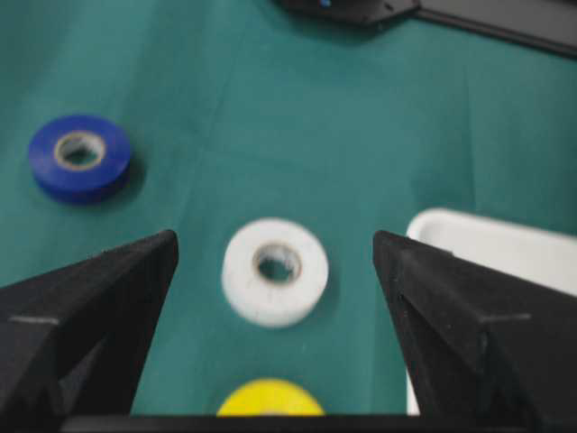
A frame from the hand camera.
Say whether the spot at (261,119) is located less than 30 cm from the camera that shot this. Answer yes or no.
no

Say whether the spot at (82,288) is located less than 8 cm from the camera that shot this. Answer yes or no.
no

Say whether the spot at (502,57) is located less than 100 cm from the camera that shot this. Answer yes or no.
yes

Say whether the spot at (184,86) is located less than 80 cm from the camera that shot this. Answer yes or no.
yes

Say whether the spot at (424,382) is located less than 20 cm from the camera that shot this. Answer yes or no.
yes

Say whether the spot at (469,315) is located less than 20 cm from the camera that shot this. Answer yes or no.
yes

